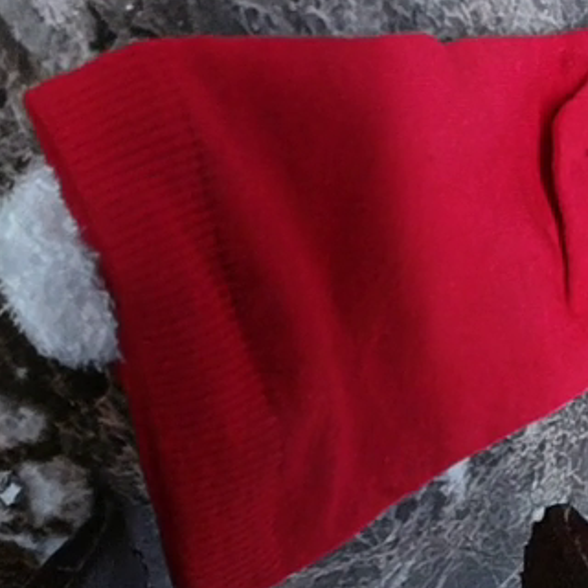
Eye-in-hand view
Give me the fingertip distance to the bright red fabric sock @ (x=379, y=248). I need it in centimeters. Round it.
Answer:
4
